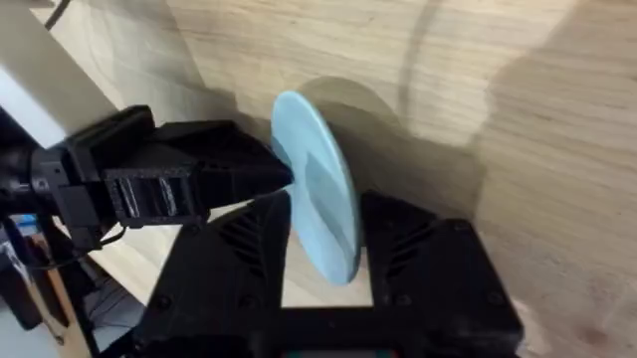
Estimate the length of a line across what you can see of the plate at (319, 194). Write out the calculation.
Real span: about 10.6 cm
Edge pixels: (293, 91), (344, 283)
Span in the image = sqrt((344 - 293)^2 + (283 - 91)^2) = 199 px
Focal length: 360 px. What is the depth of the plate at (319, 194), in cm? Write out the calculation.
Distance = focal length * real span / span in the image = 360 * 10.6 / 199 = 19.2 cm
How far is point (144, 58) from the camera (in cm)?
31.3
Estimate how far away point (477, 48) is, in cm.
15.8
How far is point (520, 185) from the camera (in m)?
0.17
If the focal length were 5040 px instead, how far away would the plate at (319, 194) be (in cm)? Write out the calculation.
Distance = focal length * real span / span in the image = 5040 * 10.6 / 199 = 268.5 cm
